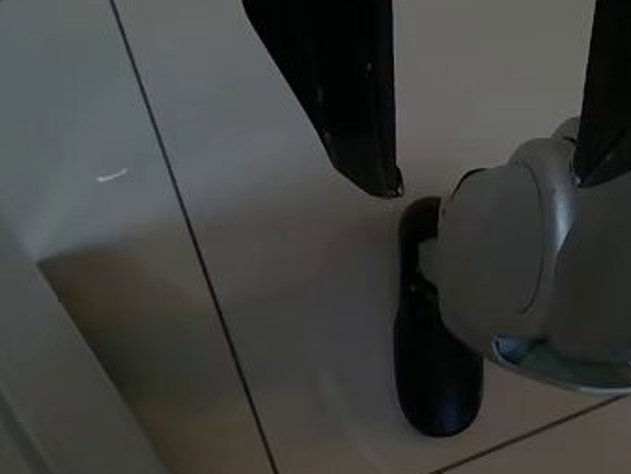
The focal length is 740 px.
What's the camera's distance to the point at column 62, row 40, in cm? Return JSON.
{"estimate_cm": 66.9}
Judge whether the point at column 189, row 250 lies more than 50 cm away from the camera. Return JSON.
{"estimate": true}
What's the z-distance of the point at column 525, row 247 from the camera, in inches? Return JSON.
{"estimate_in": 10.2}
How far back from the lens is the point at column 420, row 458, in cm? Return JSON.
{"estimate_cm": 59.1}
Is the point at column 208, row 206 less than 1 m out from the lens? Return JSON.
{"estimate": true}
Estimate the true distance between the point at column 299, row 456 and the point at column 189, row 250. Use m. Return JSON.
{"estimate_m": 0.190}
